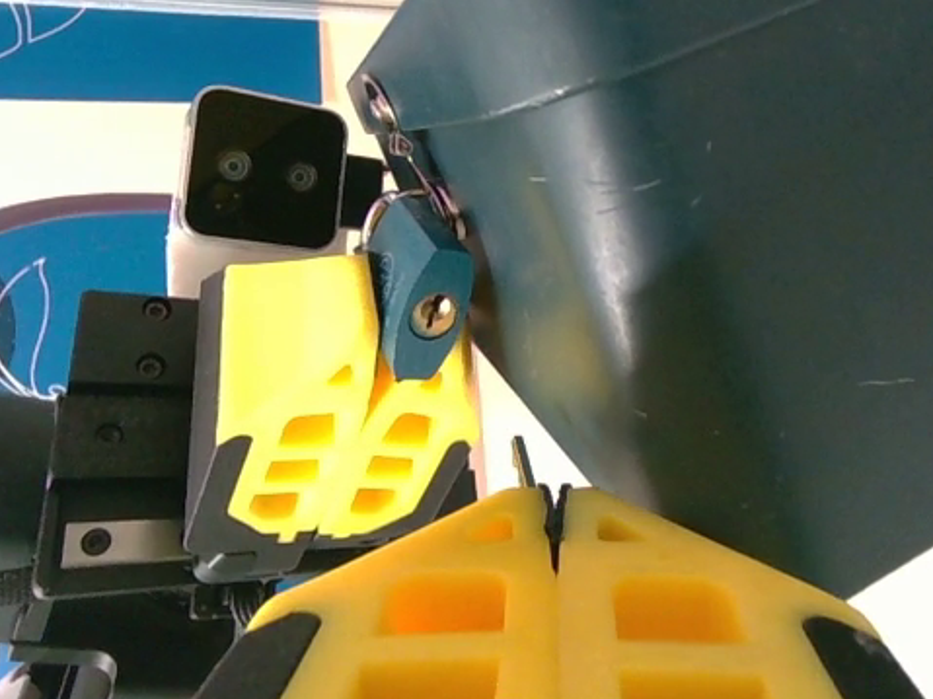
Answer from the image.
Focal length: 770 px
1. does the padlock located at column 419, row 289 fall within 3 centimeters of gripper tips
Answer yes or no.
No
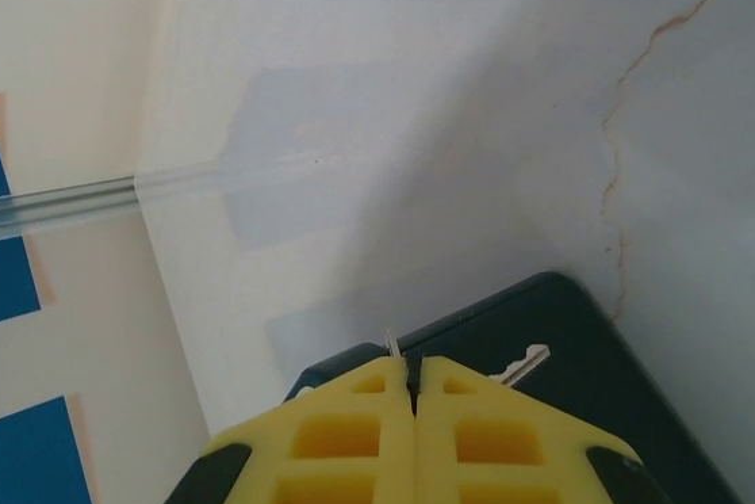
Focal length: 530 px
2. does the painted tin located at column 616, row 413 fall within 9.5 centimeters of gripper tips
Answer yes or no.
Yes
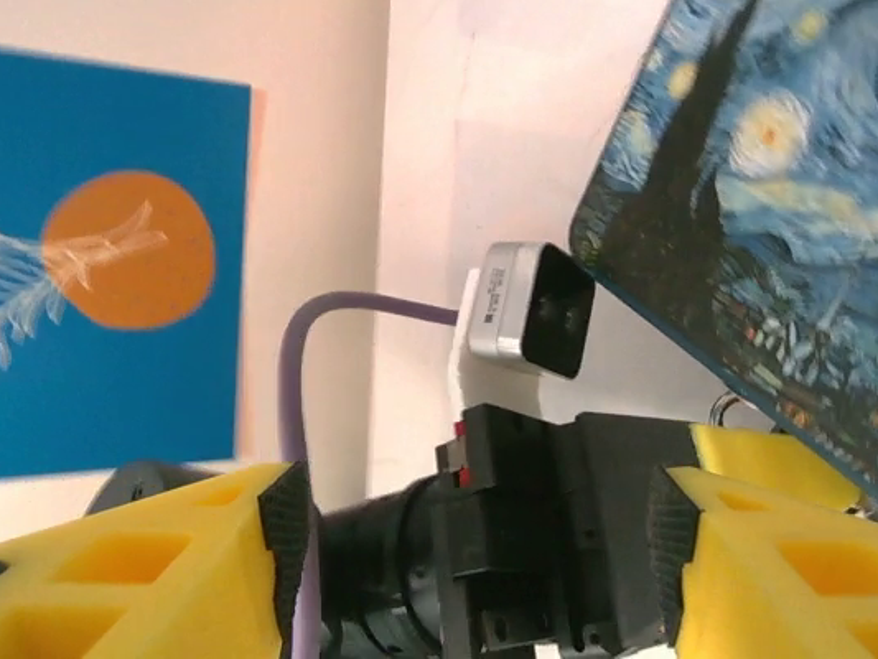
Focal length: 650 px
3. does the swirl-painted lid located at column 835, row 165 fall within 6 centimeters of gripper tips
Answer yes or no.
No
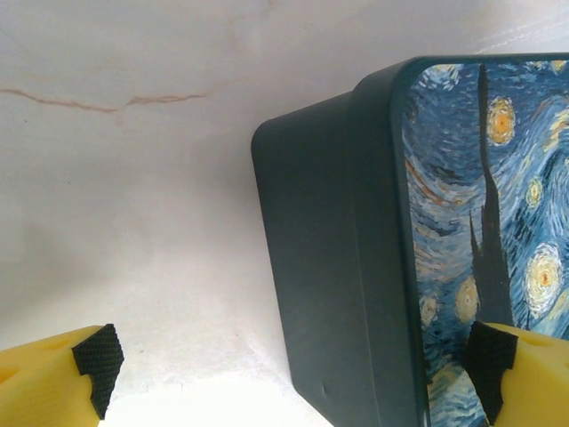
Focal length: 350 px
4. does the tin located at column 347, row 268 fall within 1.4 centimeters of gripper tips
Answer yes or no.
No
